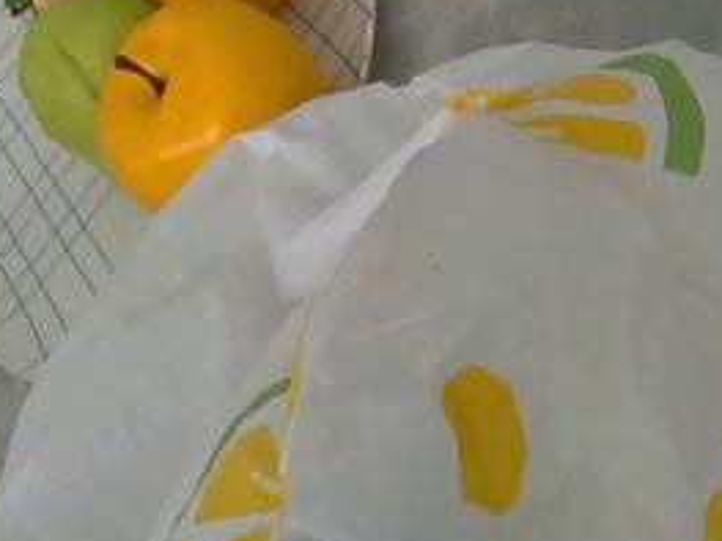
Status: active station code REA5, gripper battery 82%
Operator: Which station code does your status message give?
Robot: The station code is REA5.
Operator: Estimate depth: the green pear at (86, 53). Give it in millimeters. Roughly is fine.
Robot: 400 millimeters
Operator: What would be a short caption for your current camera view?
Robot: Printed white bag beside a plate of fruit
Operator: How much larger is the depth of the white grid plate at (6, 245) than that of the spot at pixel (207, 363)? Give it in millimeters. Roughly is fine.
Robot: 241 millimeters
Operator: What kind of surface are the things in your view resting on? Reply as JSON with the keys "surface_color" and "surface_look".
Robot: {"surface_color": "grey", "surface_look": "plain, slightly mottled"}
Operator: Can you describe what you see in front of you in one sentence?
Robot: I see a white plastic bag printed with yellow and green citrus-like shapes, partly covering a white plate with a grid pattern that holds yellow-orange and green fruit.
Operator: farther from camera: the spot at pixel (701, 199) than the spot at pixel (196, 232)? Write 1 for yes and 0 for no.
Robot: 0
